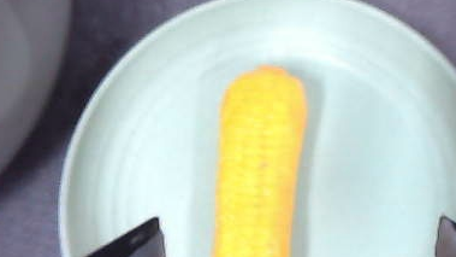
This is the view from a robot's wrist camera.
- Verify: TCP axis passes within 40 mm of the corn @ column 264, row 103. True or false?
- true
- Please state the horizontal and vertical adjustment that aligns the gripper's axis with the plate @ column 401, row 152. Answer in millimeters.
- right: 50 mm, down: 38 mm
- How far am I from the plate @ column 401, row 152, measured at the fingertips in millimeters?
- 147 mm
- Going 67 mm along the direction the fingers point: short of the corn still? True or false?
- true
